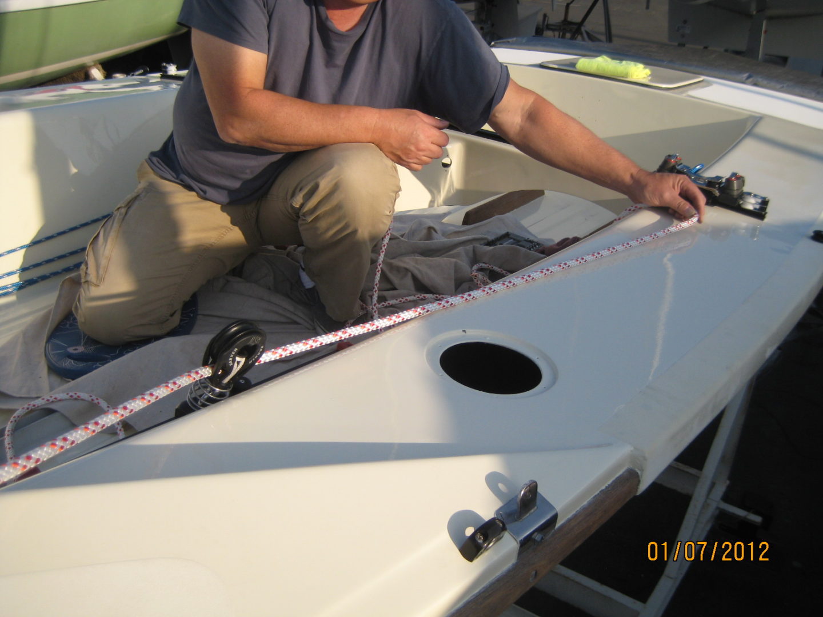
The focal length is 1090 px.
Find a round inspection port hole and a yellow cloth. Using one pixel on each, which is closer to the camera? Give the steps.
Round inspection port hole: pixel (490, 368), depth ≈ 163.9 cm
Yellow cloth: pixel (613, 67), depth ≈ 267.4 cm
Depths: 163.9 < 267.4
Answer: round inspection port hole
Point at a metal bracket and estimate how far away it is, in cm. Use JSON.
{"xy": [719, 188], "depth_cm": 199.6}
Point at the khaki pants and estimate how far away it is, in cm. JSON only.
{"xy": [224, 235], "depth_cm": 217.0}
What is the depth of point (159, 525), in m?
1.321
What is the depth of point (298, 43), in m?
2.002
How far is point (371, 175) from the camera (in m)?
2.026
